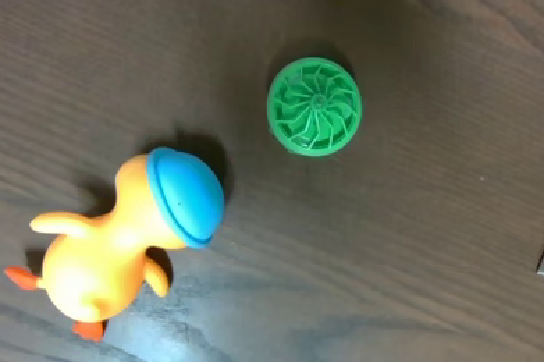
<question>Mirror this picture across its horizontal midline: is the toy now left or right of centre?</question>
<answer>left</answer>
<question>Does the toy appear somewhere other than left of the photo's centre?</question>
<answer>no</answer>
